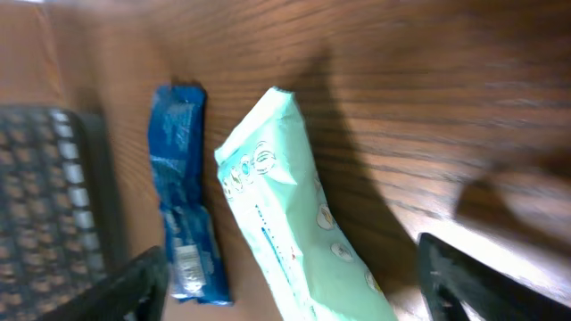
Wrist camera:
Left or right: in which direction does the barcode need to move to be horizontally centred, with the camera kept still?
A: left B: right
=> B
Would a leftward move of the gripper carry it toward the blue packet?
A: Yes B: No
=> A
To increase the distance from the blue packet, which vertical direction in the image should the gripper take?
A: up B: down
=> A
